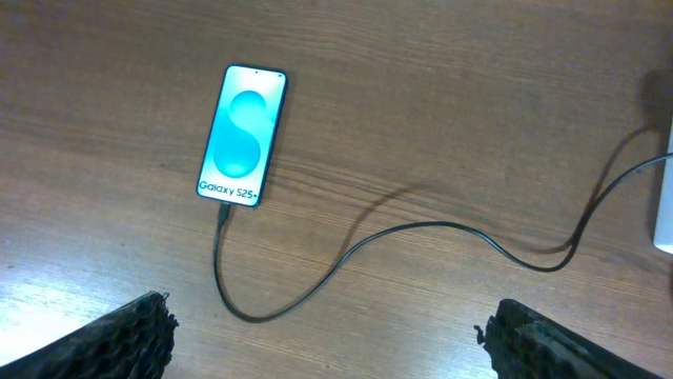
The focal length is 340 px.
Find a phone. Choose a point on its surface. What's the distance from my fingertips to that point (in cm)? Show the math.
Where the fingertips would meet: at (332, 313), depth ≈ 9.5 cm
Phone: at (237, 157), depth ≈ 38.4 cm
Ahead = object depth - fingertip depth = 38.4 - 9.5 = 28.9 cm
Right of the fingertips ≈ -10.8 cm
Down from the fingertips ≈ -7.0 cm
Distance = sqrt(ahead^2 + right^2 + down^2) = sqrt(28.9^2 + (-10.8)^2 + (-7.0)^2) = 31.6 cm
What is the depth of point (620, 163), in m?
0.364
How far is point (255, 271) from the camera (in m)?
0.377
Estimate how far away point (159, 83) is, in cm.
41.2
